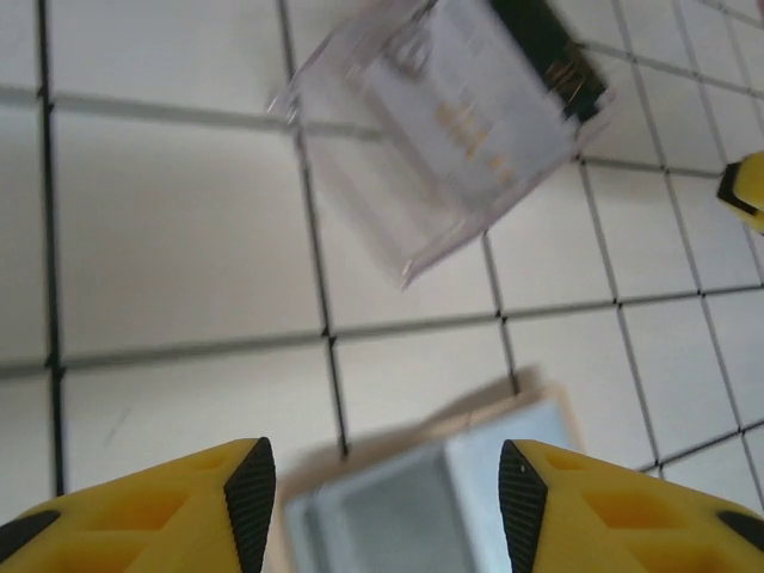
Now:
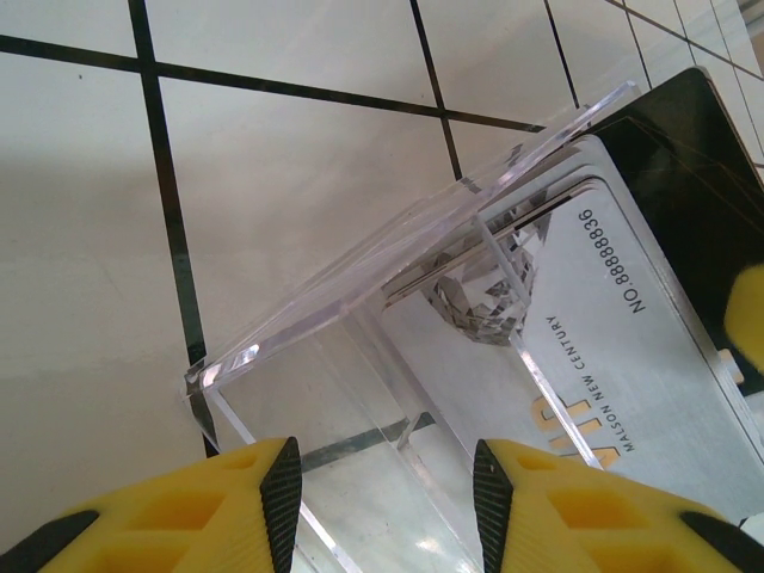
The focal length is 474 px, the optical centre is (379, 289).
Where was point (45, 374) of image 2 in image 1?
[233, 59]
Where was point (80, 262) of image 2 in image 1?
[246, 24]
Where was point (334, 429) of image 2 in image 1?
[353, 123]
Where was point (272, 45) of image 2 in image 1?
out of view
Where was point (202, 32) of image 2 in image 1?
out of view
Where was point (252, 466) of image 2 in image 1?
on the gripper
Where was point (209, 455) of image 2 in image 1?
on the gripper
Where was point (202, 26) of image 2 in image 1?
out of view
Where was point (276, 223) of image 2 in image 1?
[330, 30]
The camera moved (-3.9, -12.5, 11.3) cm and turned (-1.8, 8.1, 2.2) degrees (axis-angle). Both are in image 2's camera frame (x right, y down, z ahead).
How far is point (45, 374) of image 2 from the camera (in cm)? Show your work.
Same point in image 1: (233, 59)
Lens distortion: small
With the camera's turn undone = (233, 59) rotated by (1.8, -8.1, -2.2) degrees = (143, 34)
Disparity in y = 34 - 374 = -340 px
Pixels from centre = 34 - 289 = -255 px
Depth = (focal length * move down - pixels from centre * move ahead) / disparity = (474 * (-12.5) - (-255) * 11.3) / (-340) = (-5925 - (-2881.5)) / (-340) = -3043.5 / (-340) = 9.0 cm
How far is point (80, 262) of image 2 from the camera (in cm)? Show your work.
Same point in image 1: (246, 24)
Lens distortion: small
With the camera's turn undone = (246, 24) rotated by (1.8, -8.1, -2.2) degrees = (155, -4)
Disparity in y = -4 - 262 = -266 px
Pixels from centre = -4 - 289 = -293 px
Depth = (focal length * move down - pixels from centre * move ahead) / disparity = (474 * (-12.5) - (-293) * 11.3) / (-266) = (-5925 - (-3310.9)) / (-266) = -2614.1 / (-266) = 9.8 cm
